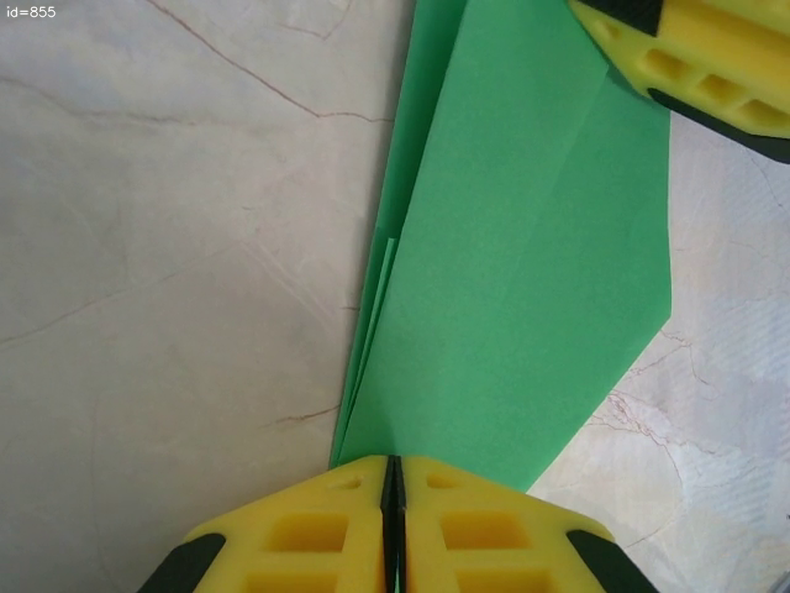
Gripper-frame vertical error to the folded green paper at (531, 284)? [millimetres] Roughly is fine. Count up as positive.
26
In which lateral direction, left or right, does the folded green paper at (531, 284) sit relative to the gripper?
right
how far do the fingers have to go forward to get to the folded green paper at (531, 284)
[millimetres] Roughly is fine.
34
